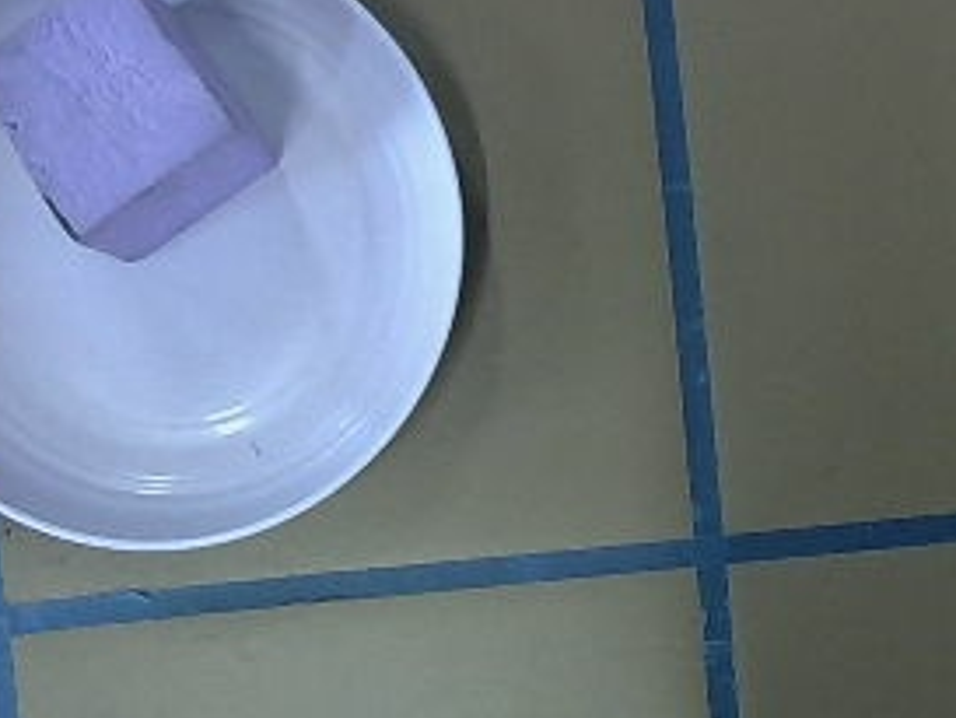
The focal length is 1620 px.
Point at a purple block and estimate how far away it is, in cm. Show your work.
Location: (124, 131)
Edges: (46, 14), (191, 220)
Size in pixels = √((191 − 46)² + (220 − 14)²) = 252 px
True size ≈ 7.5 cm
Depth = focal length × true size / size in pixels = 1620 × 7.5 / 252 = 48.2 cm
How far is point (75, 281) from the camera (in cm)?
53.8
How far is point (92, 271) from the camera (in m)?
0.538
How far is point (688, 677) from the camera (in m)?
0.545
